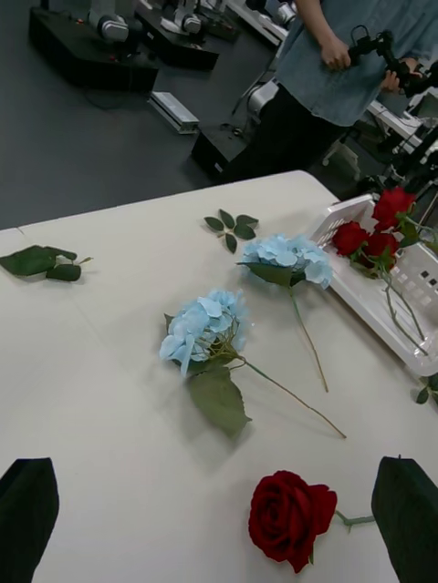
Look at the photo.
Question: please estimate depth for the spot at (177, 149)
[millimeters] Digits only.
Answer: 2394

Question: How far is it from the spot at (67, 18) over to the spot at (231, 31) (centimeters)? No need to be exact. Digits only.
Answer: 278

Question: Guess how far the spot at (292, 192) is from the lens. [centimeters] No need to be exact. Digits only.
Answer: 98

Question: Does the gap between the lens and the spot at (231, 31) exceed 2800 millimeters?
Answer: Yes.

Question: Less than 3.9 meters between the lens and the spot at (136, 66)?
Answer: Yes.

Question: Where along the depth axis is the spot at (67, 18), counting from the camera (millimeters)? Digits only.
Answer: 2425

